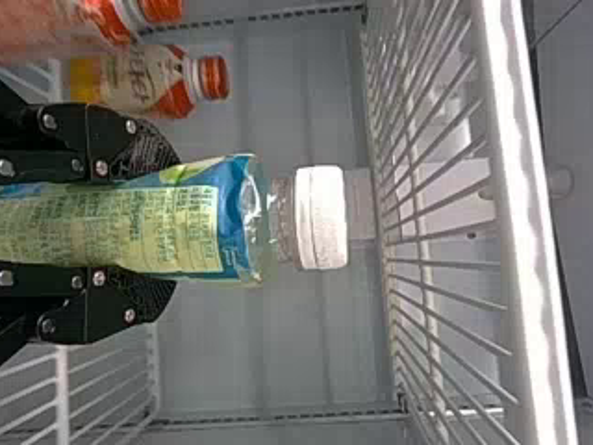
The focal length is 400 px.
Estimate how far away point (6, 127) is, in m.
0.111
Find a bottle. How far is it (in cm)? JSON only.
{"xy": [145, 80], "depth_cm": 33.1}
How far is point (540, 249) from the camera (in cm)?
13.0
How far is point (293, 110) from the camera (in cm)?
50.3
